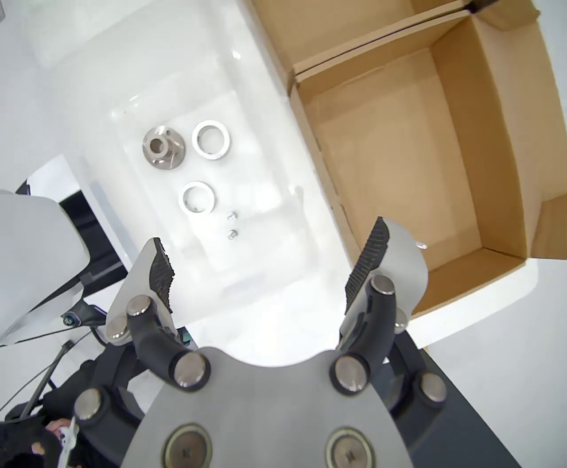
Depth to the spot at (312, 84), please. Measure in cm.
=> 23.1 centimeters
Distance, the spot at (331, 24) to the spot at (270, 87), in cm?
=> 10.9 centimeters
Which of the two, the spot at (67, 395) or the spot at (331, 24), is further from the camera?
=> The spot at (67, 395)
